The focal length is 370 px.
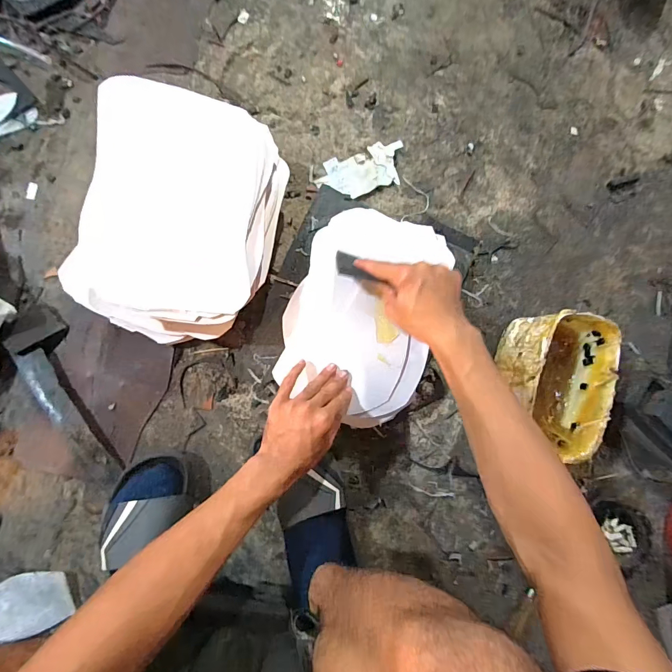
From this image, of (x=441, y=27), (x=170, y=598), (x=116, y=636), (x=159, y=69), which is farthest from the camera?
(x=441, y=27)

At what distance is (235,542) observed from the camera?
36.3 cm

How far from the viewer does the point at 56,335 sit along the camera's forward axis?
520mm

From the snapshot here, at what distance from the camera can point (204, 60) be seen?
1.755 ft

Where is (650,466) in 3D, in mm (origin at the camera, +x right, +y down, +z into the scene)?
(544, 226, 632)

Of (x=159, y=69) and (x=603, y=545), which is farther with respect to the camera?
(x=159, y=69)

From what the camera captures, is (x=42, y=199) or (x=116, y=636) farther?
(x=42, y=199)

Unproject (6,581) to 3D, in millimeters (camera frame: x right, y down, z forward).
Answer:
(-436, 325, 484)

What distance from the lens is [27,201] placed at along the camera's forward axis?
55.3 cm

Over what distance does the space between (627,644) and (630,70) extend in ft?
2.920

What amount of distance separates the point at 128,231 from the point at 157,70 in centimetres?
27.1

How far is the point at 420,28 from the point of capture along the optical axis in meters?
0.601

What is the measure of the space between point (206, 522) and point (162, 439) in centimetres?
20.4

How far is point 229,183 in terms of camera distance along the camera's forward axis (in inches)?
18.50

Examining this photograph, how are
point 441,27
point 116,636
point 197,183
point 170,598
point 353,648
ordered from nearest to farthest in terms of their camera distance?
1. point 353,648
2. point 116,636
3. point 170,598
4. point 197,183
5. point 441,27

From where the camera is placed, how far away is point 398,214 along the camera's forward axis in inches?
23.47

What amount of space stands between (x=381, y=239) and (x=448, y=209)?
0.157 metres

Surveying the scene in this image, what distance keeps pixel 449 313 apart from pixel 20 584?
649mm

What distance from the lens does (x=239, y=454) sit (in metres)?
0.538

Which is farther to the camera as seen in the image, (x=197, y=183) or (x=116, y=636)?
(x=197, y=183)

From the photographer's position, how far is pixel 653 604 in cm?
64.3

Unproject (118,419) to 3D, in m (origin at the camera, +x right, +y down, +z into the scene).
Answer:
(-0.303, 0.116, 0.510)

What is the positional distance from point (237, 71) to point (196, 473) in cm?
60.1
